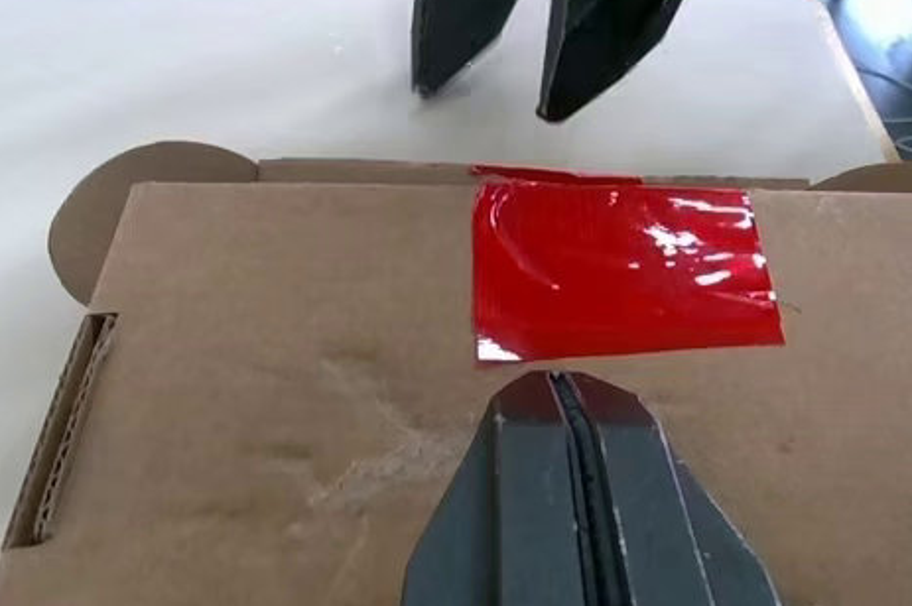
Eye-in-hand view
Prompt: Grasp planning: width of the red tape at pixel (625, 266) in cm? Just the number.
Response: 4.8

